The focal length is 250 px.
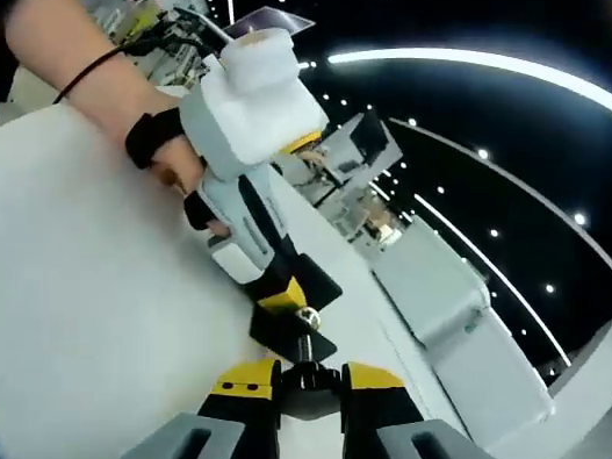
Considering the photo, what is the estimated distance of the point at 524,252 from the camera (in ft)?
9.724

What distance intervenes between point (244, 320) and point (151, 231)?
83 millimetres

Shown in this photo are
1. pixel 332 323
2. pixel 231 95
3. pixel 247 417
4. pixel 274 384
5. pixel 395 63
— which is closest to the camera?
pixel 247 417

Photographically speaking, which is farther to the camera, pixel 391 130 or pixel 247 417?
pixel 391 130

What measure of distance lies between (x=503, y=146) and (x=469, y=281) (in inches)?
116.48

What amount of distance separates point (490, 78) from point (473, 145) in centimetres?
132.1

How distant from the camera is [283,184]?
2.163ft

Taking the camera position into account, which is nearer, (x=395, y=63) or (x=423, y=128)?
(x=395, y=63)

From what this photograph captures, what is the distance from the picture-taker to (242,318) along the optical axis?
0.148 metres

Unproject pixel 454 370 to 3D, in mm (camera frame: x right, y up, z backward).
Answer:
(418, -391, -512)

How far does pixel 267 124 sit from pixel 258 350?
0.131 metres

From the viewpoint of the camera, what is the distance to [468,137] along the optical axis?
2.877 m

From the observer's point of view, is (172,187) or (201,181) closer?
(201,181)

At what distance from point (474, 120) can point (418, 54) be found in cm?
124.2

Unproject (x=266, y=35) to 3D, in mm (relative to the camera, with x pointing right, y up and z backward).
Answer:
(-20, 96, -92)

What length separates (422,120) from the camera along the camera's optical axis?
11.969 feet

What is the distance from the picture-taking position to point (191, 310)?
11.8 centimetres

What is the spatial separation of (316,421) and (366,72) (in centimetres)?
492.6

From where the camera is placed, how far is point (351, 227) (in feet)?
11.208

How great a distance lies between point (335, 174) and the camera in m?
2.042

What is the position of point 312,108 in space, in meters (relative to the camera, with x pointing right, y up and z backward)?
(0.003, 0.067, -0.123)

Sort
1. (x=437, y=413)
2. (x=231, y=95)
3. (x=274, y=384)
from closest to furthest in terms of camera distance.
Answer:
(x=274, y=384), (x=231, y=95), (x=437, y=413)

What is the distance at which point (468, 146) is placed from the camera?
301.0cm
